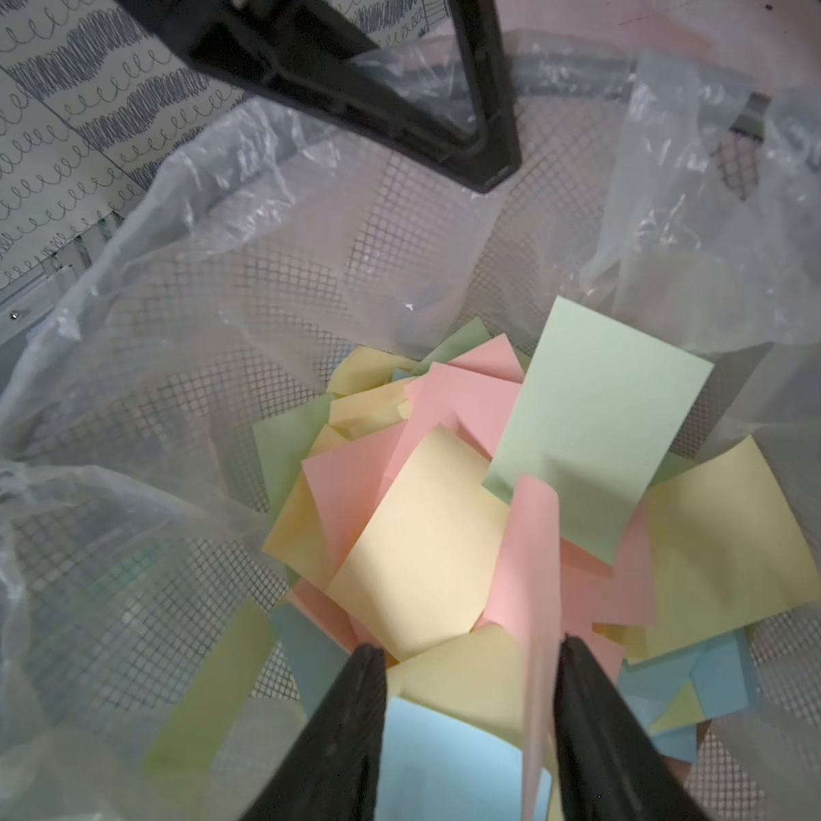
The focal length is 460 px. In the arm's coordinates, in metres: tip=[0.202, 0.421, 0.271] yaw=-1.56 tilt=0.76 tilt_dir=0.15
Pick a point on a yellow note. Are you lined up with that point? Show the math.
Yellow note: pixel (412, 579)
Going straight down, the gripper lands at: (496, 611)
Error right in the image ≈ -0.036 m
Error up in the image ≈ 0.010 m
Image right, in the arm's axes = (cos(yaw), sin(yaw)) = (cos(-1.56), sin(-1.56)) = (0.011, -1.000)
Image up, in the arm's axes = (-sin(yaw), cos(yaw)) = (1.000, 0.011)
Move = error right × image right + error up × image up = -0.036 × (0.011, -1.000) + 0.010 × (1.000, 0.011) = (0.010, 0.036) m
New position = tip + move = (0.202, 0.421) + (0.010, 0.036) = (0.212, 0.457) m
Distance to move = √(0.010² + 0.036²) = 0.037 m
Lined up (within 0.02 m)? 0.037 ≥ 0.02, so no
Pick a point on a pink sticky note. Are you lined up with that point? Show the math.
Pink sticky note: pixel (344, 471)
Going straight down, the gripper lands at: (496, 611)
Error right in the image ≈ -0.068 m
Error up in the image ≈ 0.053 m
Image right, in the arm's axes = (cos(yaw), sin(yaw)) = (cos(-1.56), sin(-1.56)) = (0.011, -1.000)
Image up, in the arm's axes = (-sin(yaw), cos(yaw)) = (1.000, 0.011)
Move = error right × image right + error up × image up = -0.068 × (0.011, -1.000) + 0.053 × (1.000, 0.011) = (0.052, 0.069) m
New position = tip + move = (0.202, 0.421) + (0.052, 0.069) = (0.254, 0.490) m
Distance to move = √(0.052² + 0.069²) = 0.086 m
Lined up (within 0.02 m)? 0.086 ≥ 0.02, so no
